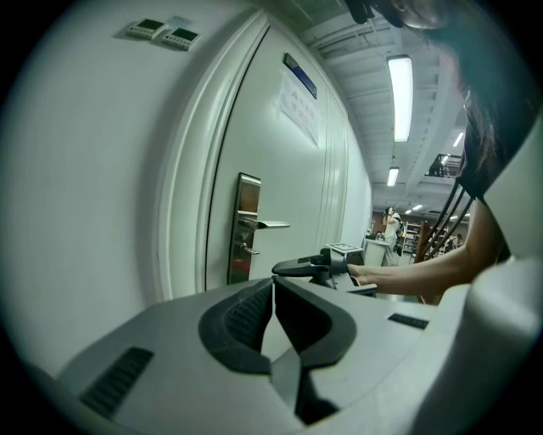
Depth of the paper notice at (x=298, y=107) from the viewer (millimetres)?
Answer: about 434 millimetres
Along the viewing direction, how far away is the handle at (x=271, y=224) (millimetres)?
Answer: about 318 millimetres
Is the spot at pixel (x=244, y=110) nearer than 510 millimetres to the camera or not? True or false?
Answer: true
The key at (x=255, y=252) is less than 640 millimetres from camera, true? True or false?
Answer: true
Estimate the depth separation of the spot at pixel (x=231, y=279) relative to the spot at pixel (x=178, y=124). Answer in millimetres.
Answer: about 141 millimetres
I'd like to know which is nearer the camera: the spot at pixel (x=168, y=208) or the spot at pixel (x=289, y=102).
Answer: the spot at pixel (x=168, y=208)
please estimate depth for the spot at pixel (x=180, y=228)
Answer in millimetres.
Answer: about 213 millimetres
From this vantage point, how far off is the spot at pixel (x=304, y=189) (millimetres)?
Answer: about 520 millimetres
